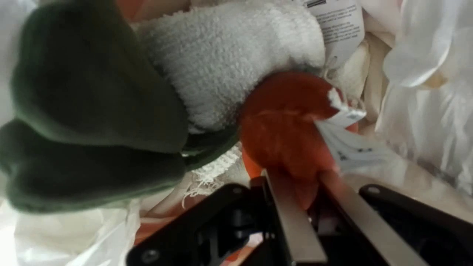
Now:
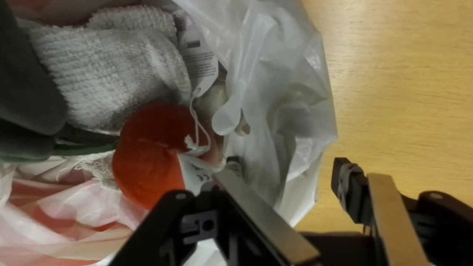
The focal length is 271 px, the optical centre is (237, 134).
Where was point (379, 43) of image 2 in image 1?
out of view
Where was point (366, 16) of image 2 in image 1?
out of view
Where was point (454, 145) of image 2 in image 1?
out of view
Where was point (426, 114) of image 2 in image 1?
out of view
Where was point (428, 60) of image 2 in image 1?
out of view
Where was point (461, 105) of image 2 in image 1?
out of view
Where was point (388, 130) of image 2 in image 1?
out of view
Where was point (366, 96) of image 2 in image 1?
out of view
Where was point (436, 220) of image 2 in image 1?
on the gripper
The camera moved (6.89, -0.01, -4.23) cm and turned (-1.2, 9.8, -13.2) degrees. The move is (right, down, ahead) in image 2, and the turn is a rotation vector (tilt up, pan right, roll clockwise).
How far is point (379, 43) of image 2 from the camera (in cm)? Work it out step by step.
Same point in image 1: out of view, so can't triangulate
Depth by eye ≈ 22.5 cm
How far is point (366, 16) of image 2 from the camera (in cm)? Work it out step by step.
Same point in image 1: out of view, so can't triangulate
Depth by eye ≈ 21.5 cm
